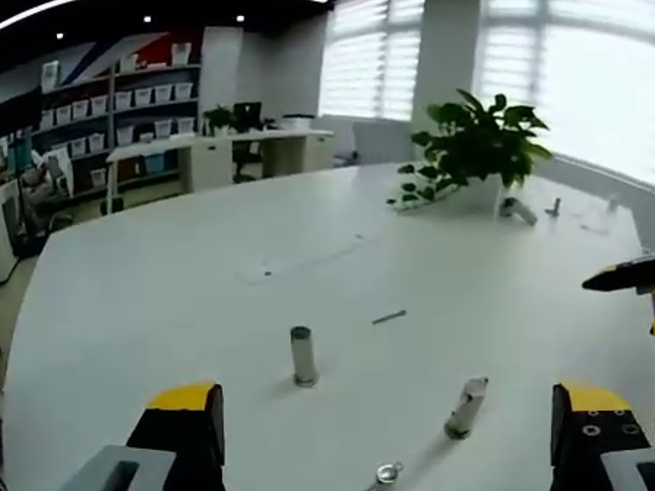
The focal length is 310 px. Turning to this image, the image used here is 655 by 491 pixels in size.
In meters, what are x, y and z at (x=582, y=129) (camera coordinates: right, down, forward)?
(1.827, -0.900, 1.587)

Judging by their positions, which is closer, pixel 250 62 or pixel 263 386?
pixel 263 386

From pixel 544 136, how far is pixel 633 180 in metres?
0.800

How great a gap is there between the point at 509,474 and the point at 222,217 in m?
0.729

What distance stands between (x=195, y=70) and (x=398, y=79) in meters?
3.287

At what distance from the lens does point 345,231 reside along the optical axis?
64.9 cm

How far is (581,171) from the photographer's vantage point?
5.442 feet

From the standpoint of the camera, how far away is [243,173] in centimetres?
386.9

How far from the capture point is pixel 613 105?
4.345ft

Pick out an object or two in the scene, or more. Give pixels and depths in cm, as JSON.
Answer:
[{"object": "potted plant", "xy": [471, 145], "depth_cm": 75.7}, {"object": "loose cotter pin", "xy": [391, 317], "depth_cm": 38.8}]

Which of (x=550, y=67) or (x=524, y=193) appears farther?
(x=550, y=67)

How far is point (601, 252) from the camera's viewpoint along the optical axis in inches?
23.18

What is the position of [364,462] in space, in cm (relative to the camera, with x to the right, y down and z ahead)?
(2.3, 17.9, 20.9)

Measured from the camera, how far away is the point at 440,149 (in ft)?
2.775

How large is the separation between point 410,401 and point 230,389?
0.180 meters

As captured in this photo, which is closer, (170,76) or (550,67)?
(550,67)

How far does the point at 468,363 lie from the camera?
0.306m

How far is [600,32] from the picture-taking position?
1.182 metres
